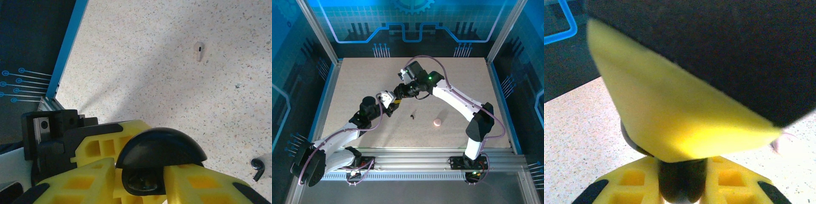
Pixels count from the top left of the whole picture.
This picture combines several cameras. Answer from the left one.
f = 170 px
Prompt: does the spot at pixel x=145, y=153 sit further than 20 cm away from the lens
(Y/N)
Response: N

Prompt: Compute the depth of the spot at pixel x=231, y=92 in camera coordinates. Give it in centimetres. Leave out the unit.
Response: 26.5

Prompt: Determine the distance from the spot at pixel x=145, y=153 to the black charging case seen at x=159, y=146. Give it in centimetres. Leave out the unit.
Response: 0.8

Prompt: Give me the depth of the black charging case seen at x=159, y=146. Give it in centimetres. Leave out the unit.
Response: 7.9

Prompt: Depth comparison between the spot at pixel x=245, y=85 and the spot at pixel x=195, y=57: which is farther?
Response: spot at pixel x=195, y=57

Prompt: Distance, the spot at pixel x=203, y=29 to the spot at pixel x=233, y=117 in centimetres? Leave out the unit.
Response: 16.1

